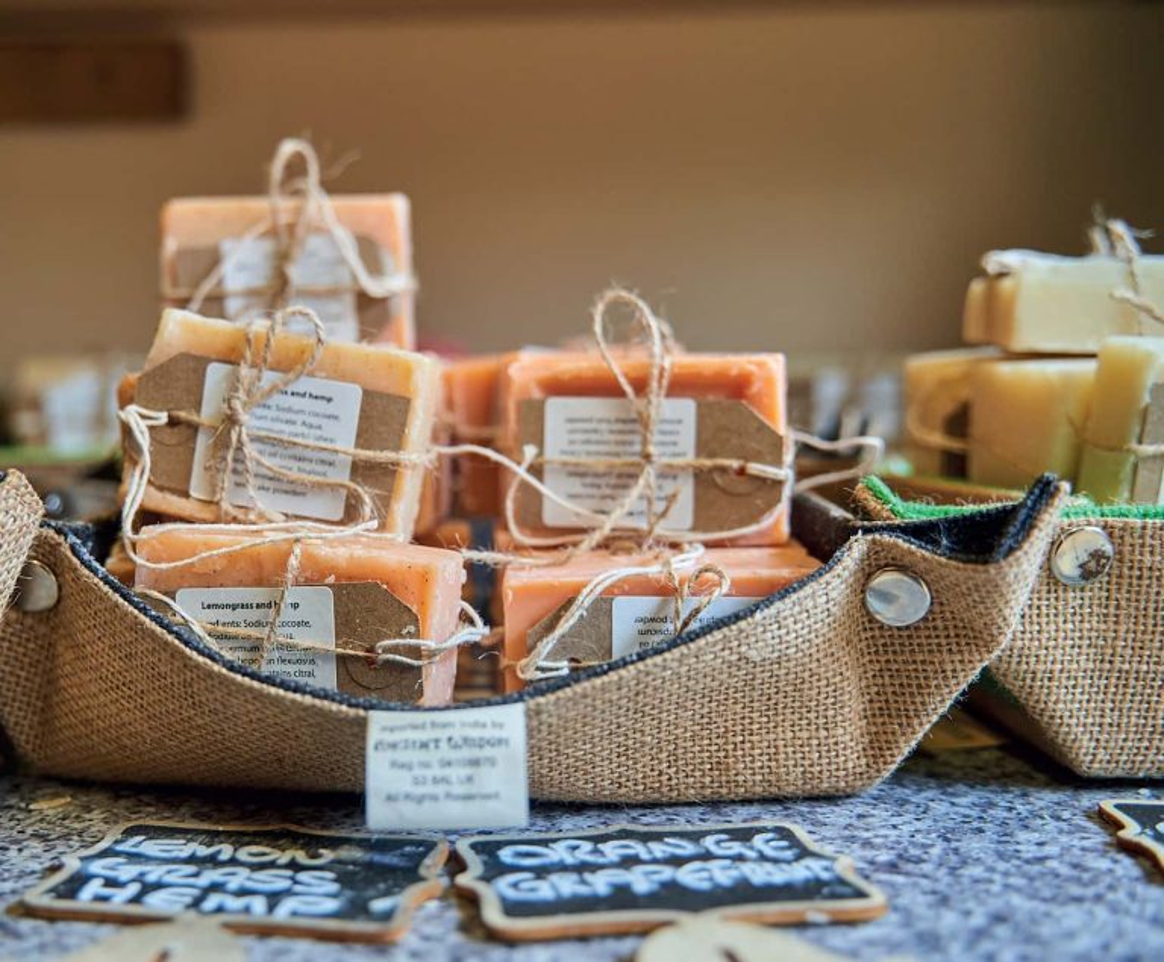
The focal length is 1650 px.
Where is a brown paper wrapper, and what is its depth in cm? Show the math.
Pixel: (187, 397)
Edges: (135, 400), (399, 446)
Apparent size = √((399 − 135)² + (446 − 400)²) = 268 px
Real size ≈ 7.7 cm
Depth = focal length × real size ÷ apparent size = 1650 × 7.7 ÷ 268 = 47.4 cm
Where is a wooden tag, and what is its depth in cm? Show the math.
Pixel: (658, 880)
Edges: (455, 880), (876, 890)
Apparent size = √((876 − 455)² + (890 − 880)²) = 421 px
Real size ≈ 10.2 cm
Depth = focal length × real size ÷ apparent size = 1650 × 10.2 ÷ 421 = 40.0 cm
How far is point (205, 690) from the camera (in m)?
0.426
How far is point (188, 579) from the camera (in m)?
0.450
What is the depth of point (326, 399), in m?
0.473
